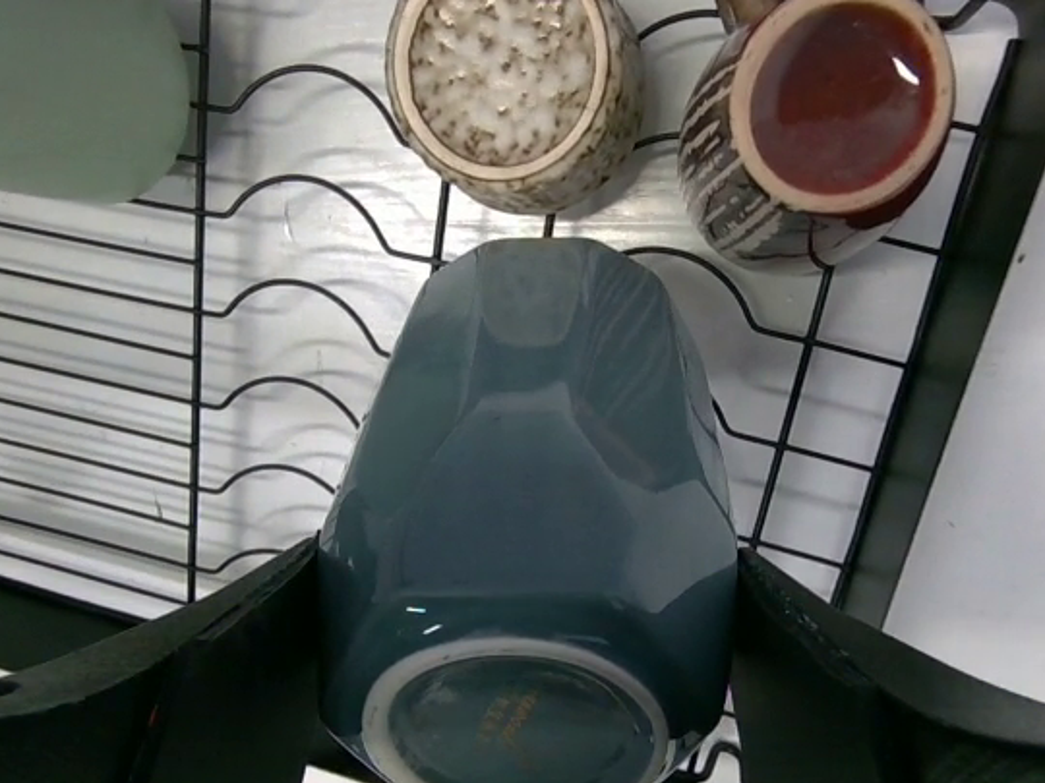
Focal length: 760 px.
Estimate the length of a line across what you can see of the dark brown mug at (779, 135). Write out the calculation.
True span ≈ 5.8 cm
Edges: (682, 135), (945, 135)
Span in pixels = 945 − 682 = 263 px
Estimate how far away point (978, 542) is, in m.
0.274
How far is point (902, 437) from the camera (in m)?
0.254
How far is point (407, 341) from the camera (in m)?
0.153
